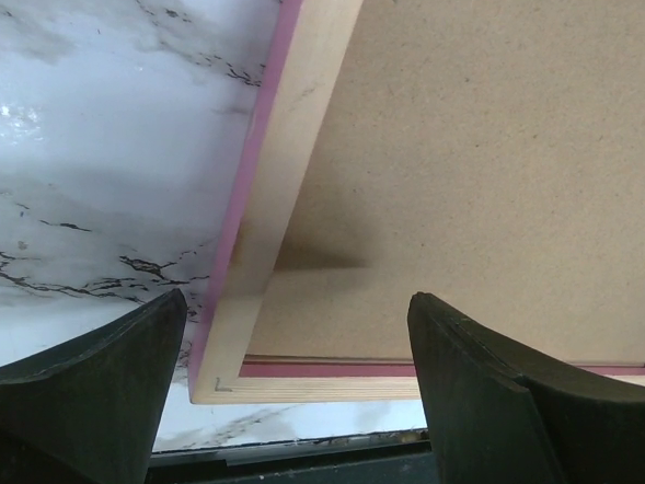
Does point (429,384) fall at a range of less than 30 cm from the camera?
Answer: yep
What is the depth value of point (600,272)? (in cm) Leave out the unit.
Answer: 23.1
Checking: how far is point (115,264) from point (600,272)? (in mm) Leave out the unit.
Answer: 237
